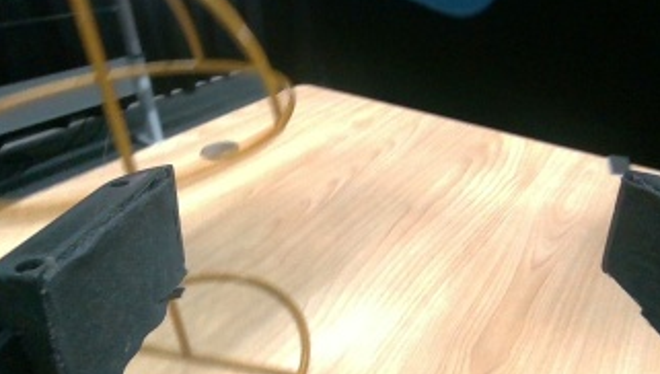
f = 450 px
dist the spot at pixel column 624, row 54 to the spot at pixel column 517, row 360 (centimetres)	98
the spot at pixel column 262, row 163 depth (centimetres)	54
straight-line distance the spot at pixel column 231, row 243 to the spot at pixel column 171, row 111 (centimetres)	202
